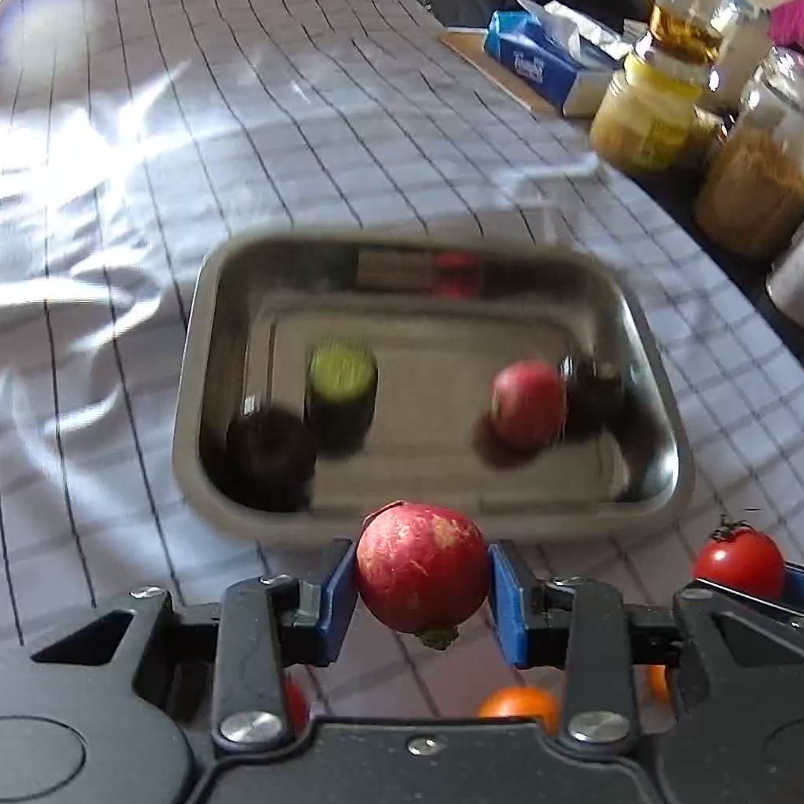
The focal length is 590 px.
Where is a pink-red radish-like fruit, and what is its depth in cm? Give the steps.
Location: (423, 567)
Edge pixels: (393, 630), (447, 509)
Apparent size = √((447 - 393)² + (630 - 509)²) = 133 px
True size ≈ 3.1 cm
Distance from the camera = focal length × true size / apparent size = 590 × 3.1 / 133 = 13.8 cm
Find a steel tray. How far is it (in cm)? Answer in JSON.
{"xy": [652, 502], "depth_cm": 27.0}
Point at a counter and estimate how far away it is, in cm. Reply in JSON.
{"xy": [28, 312], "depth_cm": 27.8}
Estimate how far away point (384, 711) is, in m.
0.221
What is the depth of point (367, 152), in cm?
40.6
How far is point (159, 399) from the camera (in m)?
0.277
